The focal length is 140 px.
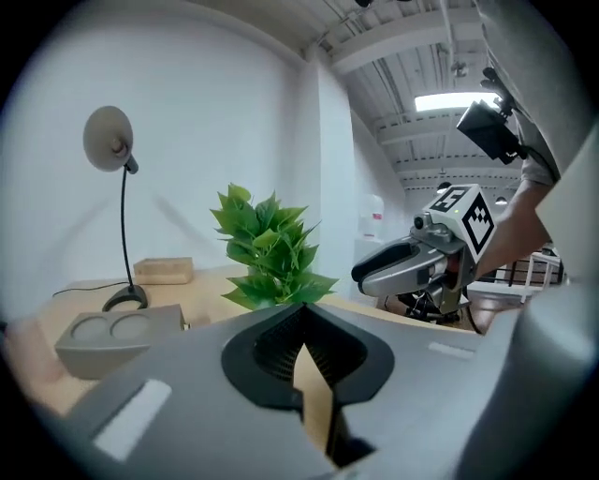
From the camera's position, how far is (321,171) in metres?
0.85

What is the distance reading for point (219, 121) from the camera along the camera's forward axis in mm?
583

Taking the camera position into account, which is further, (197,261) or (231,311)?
(197,261)

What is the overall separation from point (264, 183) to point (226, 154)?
0.925 feet

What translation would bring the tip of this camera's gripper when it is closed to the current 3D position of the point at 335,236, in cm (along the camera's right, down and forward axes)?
(23.6, -6.1, 88.4)

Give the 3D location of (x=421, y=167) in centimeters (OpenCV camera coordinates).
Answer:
(353.9, -208.0, 316.1)

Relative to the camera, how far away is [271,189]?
881mm

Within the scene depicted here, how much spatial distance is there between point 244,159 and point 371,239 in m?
1.29

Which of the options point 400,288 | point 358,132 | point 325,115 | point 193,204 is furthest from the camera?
point 358,132

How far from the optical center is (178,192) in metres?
0.52

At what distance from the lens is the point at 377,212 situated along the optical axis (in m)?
1.34

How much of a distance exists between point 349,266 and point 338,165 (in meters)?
0.83

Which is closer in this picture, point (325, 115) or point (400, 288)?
point (400, 288)

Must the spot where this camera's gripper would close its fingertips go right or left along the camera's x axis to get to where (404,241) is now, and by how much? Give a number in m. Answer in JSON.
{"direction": "right", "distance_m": 0.150}

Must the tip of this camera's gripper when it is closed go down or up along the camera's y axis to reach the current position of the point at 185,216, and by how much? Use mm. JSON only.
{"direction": "up", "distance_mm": 155}

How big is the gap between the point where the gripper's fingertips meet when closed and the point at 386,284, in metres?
0.09

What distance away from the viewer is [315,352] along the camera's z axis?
85mm

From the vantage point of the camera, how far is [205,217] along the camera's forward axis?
2.025 ft

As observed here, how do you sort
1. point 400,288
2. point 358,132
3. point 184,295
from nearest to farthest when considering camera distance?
point 400,288 → point 184,295 → point 358,132

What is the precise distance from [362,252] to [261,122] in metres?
1.42

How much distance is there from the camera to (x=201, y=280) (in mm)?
487

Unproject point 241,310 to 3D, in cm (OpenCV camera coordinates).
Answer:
(-15.7, 19.3, 33.2)

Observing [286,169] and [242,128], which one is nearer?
[242,128]

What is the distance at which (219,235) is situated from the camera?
673 mm

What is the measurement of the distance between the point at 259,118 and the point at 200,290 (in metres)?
1.03

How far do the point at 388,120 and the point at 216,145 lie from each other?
2.98 metres

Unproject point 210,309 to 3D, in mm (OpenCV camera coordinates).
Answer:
(-244, 193, 316)
